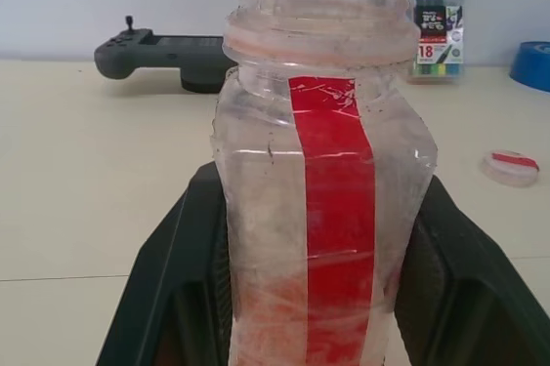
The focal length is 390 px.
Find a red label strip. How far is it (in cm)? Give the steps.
Location: (340, 171)
Edges: (307, 222), (374, 218)
Size in pixels = sqrt((374 - 307)^2 + (222 - 218)^2) = 67 px
Physical size: about 1.1 cm
Depth = focal length * physical size / size in pixels = 390 * 1.1 / 67 = 6.4 cm
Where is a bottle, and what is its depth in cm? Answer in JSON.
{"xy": [324, 153], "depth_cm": 6.2}
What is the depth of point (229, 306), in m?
0.072
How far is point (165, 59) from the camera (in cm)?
40.0
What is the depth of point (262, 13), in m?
0.063
